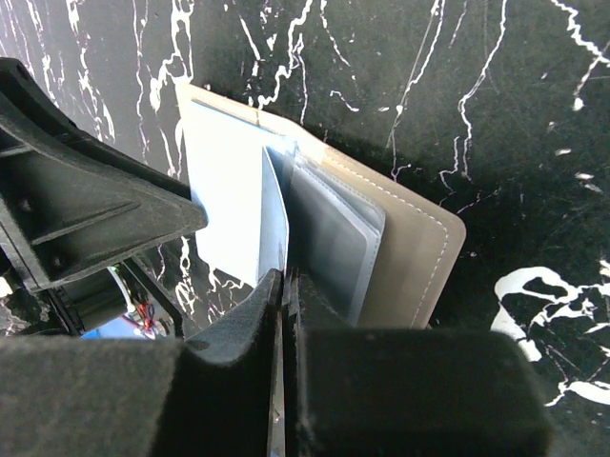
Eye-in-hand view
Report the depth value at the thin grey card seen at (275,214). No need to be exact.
Its depth is about 17 centimeters.
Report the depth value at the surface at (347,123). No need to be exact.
Its depth is about 14 centimeters.
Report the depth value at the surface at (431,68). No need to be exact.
Its depth is about 11 centimeters.
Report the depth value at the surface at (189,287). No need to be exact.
Its depth is about 30 centimeters.
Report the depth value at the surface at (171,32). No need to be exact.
Its depth is about 19 centimeters.
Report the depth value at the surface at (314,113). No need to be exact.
Its depth is about 14 centimeters.
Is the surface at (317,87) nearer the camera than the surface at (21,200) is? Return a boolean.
true
